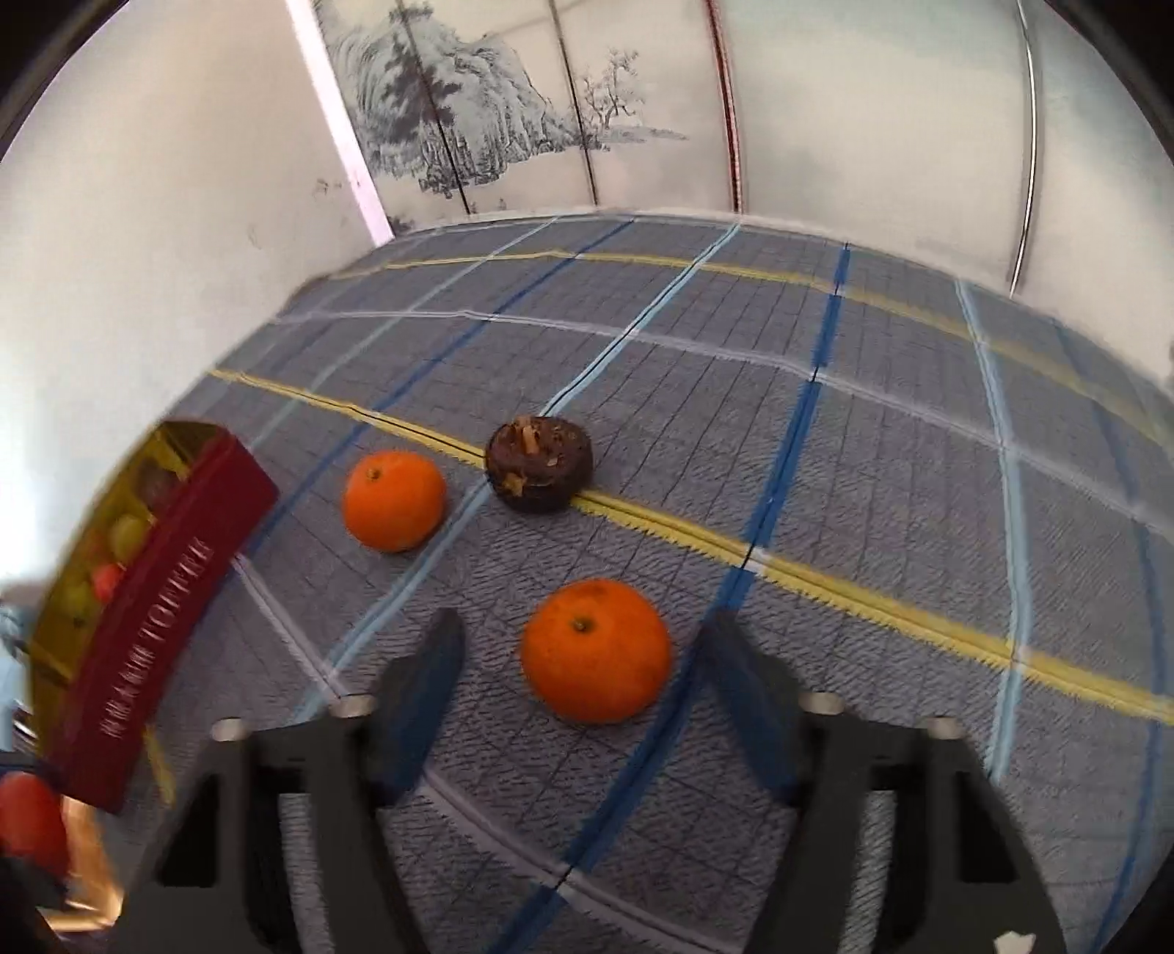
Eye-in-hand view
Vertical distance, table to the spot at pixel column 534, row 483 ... 1.6 cm
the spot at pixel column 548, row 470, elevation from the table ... 1.8 cm
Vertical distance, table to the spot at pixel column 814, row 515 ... 0.0 cm
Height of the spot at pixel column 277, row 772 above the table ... 5.9 cm
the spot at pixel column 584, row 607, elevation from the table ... 2.7 cm
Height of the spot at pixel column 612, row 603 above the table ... 2.6 cm
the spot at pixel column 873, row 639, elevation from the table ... 0.0 cm
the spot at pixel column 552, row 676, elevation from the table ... 2.2 cm
